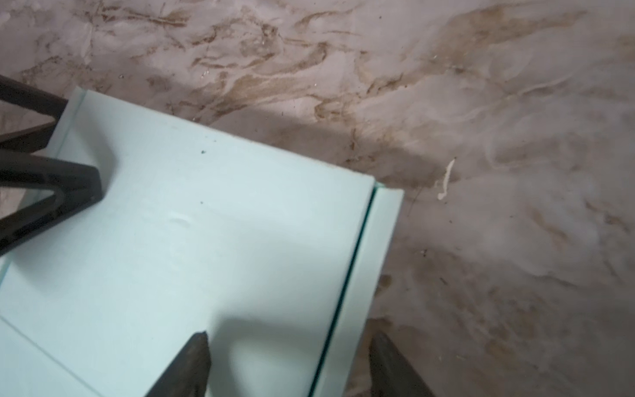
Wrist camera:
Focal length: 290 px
What depth would a depth sensor at the camera report for the box at pixel (x=195, y=248)?
About 10.3 cm.
Please estimate how far the box at pixel (x=195, y=248) lies from point (x=131, y=234).
About 3.0 cm.
distance camera point (x=563, y=232)
About 12.7 cm.
how about point (x=443, y=355), is it farther than 7 cm from the camera
(yes/no)
Yes.
Tell me how far it is between point (x=72, y=222) and point (x=443, y=355).
About 16.3 cm.
What's the camera's distance to point (x=480, y=37)?
About 14.5 cm.
Is point (x=131, y=234) or point (x=22, y=149) the nearer one?
Point (x=131, y=234).
Estimate how far from the lens point (x=72, y=222) is.
About 11.6 cm.
